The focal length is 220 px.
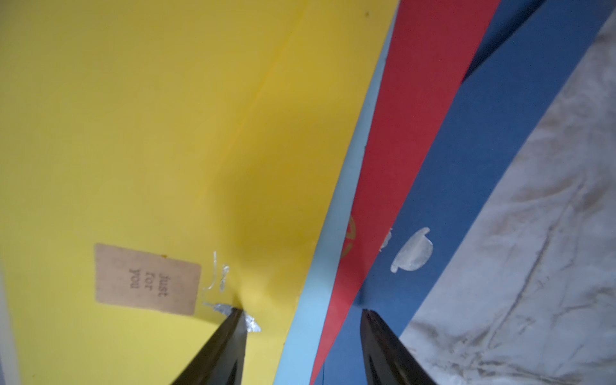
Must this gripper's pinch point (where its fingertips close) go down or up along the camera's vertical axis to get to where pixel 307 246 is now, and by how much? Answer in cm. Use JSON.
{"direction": "up", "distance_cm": 3.2}

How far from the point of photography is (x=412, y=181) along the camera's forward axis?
8.3 cm

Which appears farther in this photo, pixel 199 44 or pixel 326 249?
pixel 326 249

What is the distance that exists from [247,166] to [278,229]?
1.02 inches

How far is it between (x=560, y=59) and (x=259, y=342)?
155 millimetres

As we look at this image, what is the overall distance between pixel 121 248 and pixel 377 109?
0.360 feet

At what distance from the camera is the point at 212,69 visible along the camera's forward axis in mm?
67

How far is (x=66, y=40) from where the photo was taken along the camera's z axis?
0.206ft

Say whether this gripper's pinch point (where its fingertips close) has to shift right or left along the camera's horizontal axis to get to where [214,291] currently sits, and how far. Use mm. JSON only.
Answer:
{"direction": "left", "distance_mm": 39}

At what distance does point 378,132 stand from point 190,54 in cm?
6.5

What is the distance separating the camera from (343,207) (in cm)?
8.4

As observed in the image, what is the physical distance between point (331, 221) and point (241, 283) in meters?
0.046

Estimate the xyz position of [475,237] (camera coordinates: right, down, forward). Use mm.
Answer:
(76, 16, 95)

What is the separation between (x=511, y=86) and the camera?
7.6 centimetres

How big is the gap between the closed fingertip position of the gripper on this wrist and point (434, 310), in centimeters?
6.6

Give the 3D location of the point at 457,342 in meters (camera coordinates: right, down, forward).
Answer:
(0.083, 0.072, 0.116)

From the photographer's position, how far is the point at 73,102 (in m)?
0.068

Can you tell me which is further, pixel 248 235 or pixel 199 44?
pixel 248 235

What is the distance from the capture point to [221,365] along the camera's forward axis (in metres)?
0.069

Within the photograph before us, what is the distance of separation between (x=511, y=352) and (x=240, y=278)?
0.509 ft

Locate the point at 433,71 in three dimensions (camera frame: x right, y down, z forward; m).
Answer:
(0.043, -0.039, 0.071)

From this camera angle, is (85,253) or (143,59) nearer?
(143,59)

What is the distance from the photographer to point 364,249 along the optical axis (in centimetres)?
9.1

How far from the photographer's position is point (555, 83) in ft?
0.249

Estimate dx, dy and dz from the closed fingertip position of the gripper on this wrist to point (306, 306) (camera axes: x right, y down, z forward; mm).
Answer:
(1, -5, 2)
